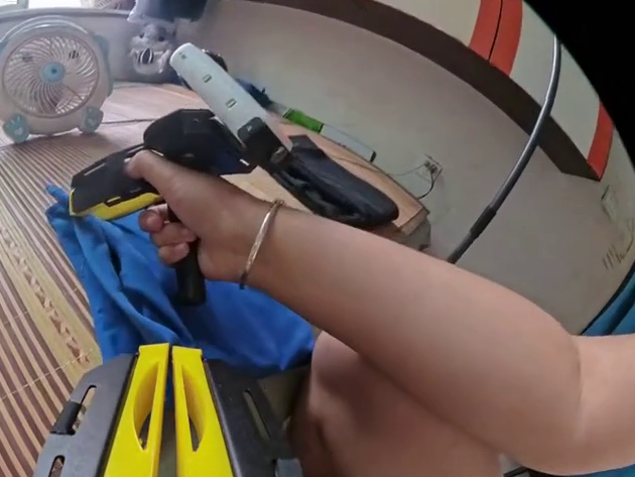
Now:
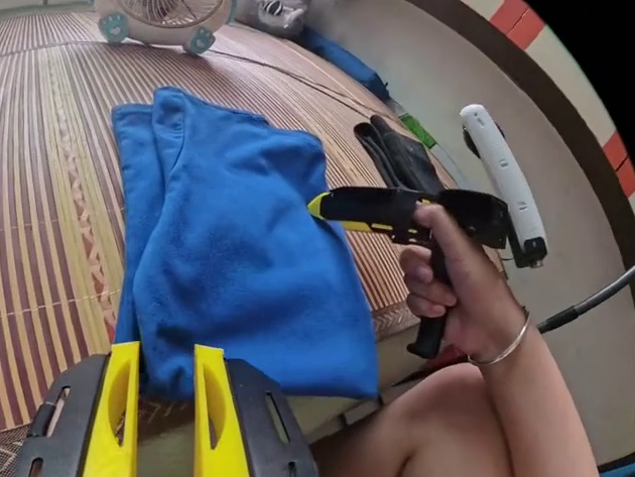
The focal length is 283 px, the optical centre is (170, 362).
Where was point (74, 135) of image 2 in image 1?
[17, 242]
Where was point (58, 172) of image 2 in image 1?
[16, 275]
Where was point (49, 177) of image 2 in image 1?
[10, 280]
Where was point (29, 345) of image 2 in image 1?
[37, 411]
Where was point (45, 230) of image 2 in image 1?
[21, 322]
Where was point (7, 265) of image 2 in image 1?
[0, 357]
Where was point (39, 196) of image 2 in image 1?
[7, 297]
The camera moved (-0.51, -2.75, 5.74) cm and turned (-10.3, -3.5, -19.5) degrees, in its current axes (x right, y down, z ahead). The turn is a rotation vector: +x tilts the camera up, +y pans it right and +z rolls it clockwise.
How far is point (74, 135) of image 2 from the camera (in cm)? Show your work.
Same point in image 1: (17, 242)
Lens distortion: too large to triangulate
Estimated depth ≈ 25.2 cm
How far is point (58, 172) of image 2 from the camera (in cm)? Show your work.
Same point in image 1: (16, 275)
Lens distortion: too large to triangulate
Estimated depth ≈ 23.4 cm
